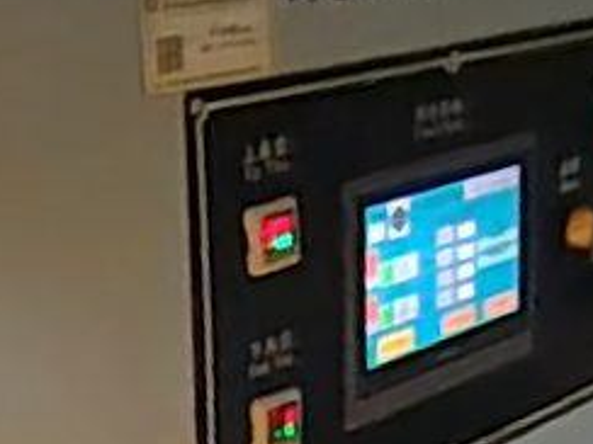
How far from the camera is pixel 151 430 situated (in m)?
0.763

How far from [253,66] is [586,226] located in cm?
34.5

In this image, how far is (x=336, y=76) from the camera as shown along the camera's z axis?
832 millimetres

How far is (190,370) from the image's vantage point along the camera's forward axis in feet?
2.537

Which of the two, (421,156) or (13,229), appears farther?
(421,156)

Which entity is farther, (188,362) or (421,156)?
(421,156)

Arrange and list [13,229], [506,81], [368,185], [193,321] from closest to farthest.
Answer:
[13,229], [193,321], [368,185], [506,81]

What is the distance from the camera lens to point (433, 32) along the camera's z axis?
899 mm

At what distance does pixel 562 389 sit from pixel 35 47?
1.726ft

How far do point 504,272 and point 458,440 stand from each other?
10.8 cm

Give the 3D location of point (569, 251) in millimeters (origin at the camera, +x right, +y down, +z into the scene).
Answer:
(178, 19, 1043)

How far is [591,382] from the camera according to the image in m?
1.123

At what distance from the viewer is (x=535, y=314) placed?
1.024 m

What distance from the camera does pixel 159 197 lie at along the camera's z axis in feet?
2.436

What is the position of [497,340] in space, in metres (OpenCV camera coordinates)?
(0.125, 0.075, 0.988)

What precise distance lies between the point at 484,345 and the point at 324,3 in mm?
269

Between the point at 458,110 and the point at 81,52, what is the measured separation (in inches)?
11.97

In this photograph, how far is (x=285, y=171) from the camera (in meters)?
0.808

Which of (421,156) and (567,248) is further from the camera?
(567,248)

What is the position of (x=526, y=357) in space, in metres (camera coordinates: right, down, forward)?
(0.149, 0.089, 1.032)

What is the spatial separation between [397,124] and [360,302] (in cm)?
10.3

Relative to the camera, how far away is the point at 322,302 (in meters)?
0.848

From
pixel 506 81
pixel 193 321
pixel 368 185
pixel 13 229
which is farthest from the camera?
pixel 506 81
